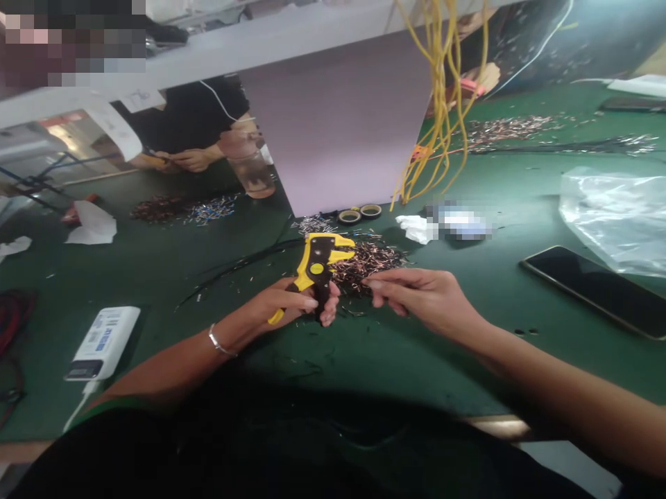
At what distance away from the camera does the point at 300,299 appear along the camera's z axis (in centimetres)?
26.1

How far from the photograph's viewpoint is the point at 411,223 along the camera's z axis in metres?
0.443

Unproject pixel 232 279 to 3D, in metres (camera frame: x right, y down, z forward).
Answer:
(-0.200, 0.079, 0.410)

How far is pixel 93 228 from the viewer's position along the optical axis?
20.11 inches

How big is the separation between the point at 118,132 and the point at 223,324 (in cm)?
30.2

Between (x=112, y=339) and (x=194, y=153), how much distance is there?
0.657 metres

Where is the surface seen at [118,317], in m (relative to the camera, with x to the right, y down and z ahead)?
(-0.396, 0.167, 0.346)

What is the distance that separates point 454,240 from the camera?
44.6 centimetres

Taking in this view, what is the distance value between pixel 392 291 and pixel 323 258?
0.095 meters

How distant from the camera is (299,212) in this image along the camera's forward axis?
490 mm

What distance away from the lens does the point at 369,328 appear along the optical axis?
345 mm

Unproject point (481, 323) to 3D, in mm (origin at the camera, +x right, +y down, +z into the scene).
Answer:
(143, 97, 240)

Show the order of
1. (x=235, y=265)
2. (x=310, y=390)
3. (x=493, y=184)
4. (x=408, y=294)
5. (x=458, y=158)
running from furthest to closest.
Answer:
(x=458, y=158), (x=493, y=184), (x=235, y=265), (x=310, y=390), (x=408, y=294)

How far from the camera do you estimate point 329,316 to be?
11.51 inches

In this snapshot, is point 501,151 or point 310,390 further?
point 501,151

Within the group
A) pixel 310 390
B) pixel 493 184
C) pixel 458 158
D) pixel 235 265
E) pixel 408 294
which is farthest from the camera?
pixel 458 158

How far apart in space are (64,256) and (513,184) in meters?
1.120

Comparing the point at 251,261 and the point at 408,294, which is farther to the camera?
the point at 251,261

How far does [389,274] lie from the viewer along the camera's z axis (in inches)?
10.76

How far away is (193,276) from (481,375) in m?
0.512

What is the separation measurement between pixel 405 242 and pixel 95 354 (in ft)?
1.974

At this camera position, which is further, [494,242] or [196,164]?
[196,164]

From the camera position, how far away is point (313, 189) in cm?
43.0
